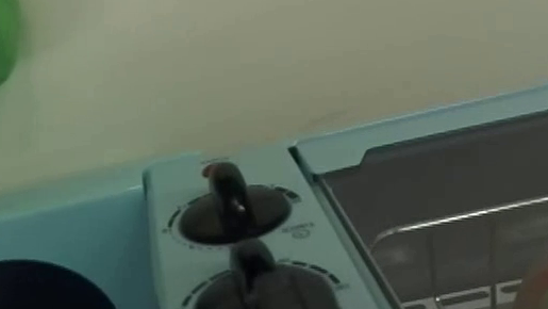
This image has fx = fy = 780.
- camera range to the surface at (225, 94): 0.335m.
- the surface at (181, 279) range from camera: 0.180m.
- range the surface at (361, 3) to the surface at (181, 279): 0.185m.
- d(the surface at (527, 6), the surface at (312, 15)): 0.087m.
